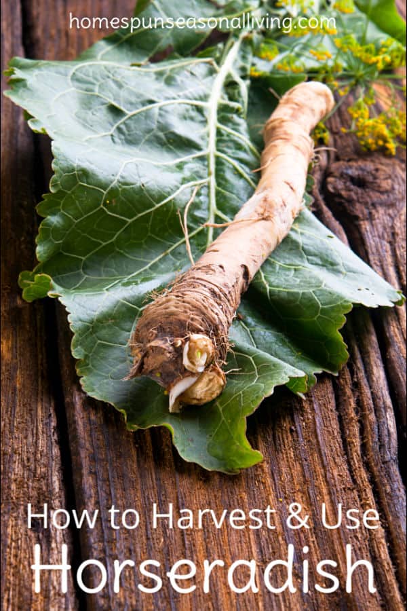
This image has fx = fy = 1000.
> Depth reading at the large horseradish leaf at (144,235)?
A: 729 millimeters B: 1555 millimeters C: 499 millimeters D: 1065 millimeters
C
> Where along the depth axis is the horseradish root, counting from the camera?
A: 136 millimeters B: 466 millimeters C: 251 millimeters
B
